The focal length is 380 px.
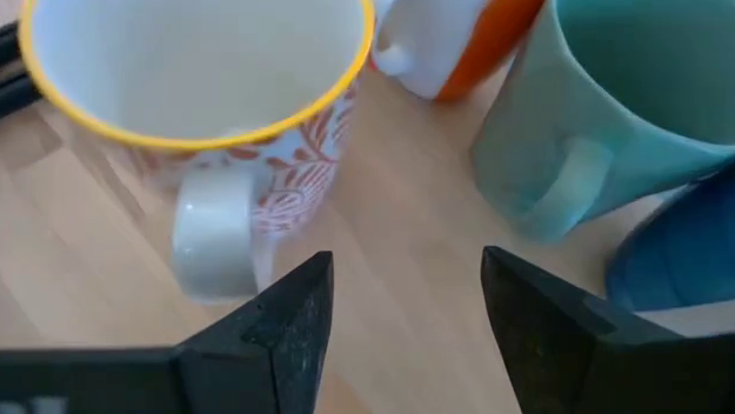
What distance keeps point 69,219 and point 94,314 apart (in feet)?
0.280

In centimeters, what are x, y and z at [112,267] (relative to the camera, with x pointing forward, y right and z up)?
(30.4, -20.3, -4.8)

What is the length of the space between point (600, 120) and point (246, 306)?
132 millimetres

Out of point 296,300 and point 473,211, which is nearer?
point 296,300

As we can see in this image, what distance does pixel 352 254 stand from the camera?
332 millimetres

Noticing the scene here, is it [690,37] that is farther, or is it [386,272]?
[386,272]

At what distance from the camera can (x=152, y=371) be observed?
0.115 ft

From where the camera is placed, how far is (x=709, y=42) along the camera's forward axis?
0.152m

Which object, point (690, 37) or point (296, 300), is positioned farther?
point (690, 37)

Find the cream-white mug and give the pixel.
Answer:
[206,113]

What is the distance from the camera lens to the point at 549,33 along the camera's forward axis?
0.461ft

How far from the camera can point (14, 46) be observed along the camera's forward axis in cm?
35.1

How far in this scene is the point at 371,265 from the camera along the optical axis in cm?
33.0

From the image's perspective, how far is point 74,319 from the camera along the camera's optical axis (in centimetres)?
28.5

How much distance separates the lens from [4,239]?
0.993 ft

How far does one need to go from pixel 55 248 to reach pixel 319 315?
1.057 feet

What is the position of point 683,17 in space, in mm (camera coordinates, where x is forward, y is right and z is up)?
(154, 130, 78)

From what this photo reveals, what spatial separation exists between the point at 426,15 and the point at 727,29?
0.384 feet
